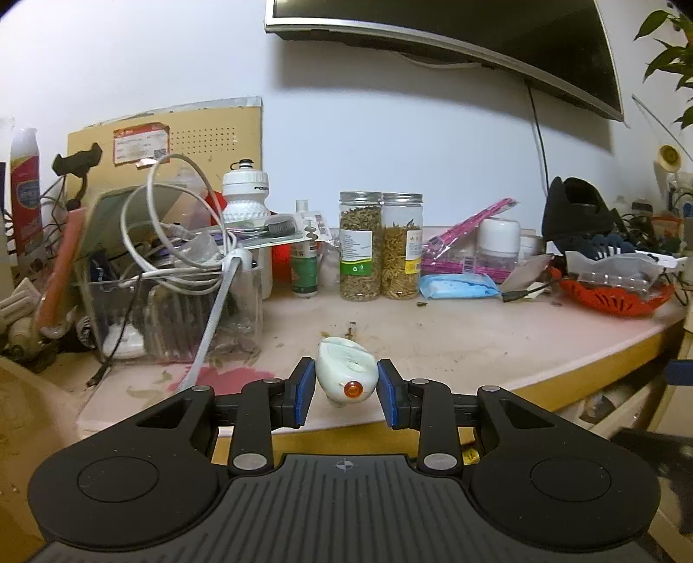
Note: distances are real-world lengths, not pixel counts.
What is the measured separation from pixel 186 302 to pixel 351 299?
0.778 feet

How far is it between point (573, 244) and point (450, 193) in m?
0.274

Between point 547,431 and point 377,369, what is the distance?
0.268 ft

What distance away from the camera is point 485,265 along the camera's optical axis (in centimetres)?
50.6

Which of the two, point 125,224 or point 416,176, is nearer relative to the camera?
point 125,224

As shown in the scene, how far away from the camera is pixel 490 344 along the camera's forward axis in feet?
1.014

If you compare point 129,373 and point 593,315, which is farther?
point 593,315

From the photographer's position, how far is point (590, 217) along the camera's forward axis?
0.366 m

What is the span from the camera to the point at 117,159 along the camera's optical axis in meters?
0.413

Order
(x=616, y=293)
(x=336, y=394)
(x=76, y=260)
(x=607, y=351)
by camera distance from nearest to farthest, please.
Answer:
(x=336, y=394) → (x=76, y=260) → (x=607, y=351) → (x=616, y=293)

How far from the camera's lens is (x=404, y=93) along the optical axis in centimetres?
52.9

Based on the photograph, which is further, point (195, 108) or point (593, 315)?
point (195, 108)

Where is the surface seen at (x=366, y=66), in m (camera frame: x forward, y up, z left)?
(0.500, 0.429, -0.041)

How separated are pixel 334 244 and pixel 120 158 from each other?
401 mm

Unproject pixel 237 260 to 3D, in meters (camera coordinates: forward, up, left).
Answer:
(0.248, 0.026, 0.085)

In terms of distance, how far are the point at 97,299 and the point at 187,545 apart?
0.281m

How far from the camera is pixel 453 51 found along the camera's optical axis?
1.488 feet

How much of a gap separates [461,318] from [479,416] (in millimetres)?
307

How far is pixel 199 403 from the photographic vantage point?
8.4 centimetres

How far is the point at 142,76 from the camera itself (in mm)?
411

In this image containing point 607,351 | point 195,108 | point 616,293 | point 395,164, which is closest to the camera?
point 607,351

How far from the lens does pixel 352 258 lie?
425 mm

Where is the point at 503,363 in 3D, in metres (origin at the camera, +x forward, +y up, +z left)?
(0.270, -0.064, -0.148)
